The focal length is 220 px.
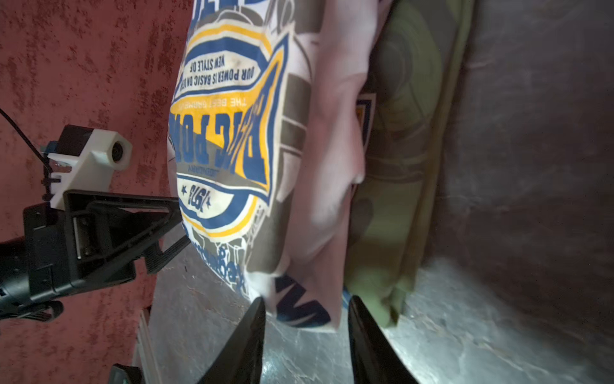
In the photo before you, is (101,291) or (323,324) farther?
(101,291)

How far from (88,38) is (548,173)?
53.9 centimetres

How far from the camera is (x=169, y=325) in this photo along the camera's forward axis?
1.240 feet

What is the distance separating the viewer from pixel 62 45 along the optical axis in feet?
1.035

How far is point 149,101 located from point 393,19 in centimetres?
45.0

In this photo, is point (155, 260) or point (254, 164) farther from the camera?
point (155, 260)

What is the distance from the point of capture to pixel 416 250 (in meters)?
0.105

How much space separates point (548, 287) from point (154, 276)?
0.639m

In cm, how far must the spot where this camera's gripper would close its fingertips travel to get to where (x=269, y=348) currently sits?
14.0

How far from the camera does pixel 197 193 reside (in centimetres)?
14.7

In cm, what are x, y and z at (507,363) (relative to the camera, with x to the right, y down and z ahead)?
(8.9, 7.1, 9.3)

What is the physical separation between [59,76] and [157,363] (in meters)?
0.486

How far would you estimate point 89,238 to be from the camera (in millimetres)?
157

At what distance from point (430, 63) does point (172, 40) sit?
473 millimetres

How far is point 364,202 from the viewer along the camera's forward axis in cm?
11.3

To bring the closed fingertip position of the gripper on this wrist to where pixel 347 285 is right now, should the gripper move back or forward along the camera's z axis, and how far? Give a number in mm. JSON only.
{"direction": "forward", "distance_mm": 21}

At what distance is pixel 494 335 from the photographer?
0.097m

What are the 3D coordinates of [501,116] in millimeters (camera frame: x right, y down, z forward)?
(92, -31, 100)

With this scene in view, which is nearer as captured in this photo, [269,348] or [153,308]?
[269,348]

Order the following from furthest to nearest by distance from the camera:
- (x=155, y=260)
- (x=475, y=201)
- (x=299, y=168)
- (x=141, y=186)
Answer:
(x=141, y=186) → (x=155, y=260) → (x=475, y=201) → (x=299, y=168)

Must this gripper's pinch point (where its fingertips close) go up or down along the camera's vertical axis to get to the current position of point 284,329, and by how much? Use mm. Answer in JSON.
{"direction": "down", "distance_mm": 64}

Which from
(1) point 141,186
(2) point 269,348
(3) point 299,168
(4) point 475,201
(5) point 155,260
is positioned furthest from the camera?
(1) point 141,186

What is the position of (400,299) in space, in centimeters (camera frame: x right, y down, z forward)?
(5.4, 5.7, 11.8)

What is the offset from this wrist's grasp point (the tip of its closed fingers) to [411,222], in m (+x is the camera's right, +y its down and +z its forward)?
(0.053, -0.035, 0.009)

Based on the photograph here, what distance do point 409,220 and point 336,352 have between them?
108mm

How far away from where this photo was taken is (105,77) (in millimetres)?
355

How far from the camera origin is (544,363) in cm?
8.6
